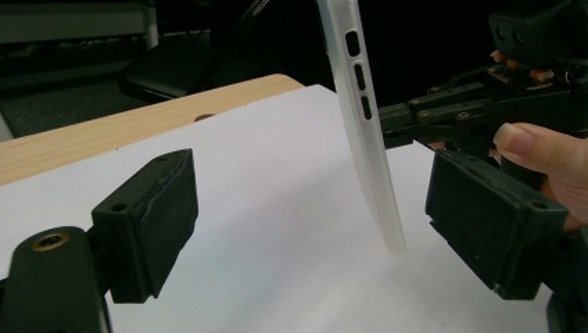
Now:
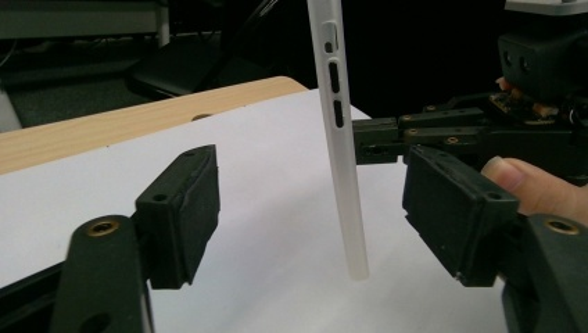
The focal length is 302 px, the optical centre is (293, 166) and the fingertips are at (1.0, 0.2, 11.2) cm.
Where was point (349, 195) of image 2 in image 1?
[383, 185]
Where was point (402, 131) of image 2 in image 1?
[414, 114]
